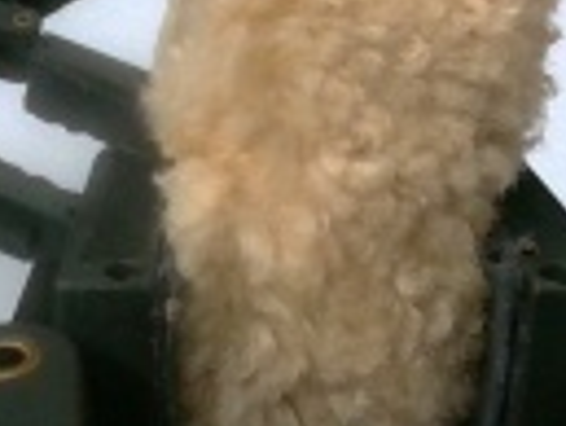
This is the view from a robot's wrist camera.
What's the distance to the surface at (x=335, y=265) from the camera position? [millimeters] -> roughly 83 mm
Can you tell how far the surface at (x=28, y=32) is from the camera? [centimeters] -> roughly 24.3 cm
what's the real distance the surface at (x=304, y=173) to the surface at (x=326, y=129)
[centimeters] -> roughly 0.4 cm
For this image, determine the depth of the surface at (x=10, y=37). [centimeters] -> roughly 24.3 cm
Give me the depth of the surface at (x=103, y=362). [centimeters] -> roughly 7.7 cm
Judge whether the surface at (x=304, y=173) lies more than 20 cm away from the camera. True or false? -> false
